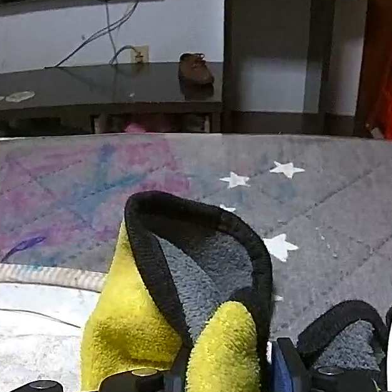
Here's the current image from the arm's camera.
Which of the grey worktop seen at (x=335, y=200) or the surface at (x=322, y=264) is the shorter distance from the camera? Closer: the surface at (x=322, y=264)
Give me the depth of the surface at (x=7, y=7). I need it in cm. That's 187.2 centimetres.
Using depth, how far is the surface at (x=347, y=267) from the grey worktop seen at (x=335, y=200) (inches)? I get 2.6 inches.
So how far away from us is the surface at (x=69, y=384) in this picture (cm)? Looks like 16.1 centimetres.
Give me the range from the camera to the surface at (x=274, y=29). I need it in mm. Roughly 1831 millimetres from the viewpoint.
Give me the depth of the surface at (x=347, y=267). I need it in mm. That's 215 millimetres.
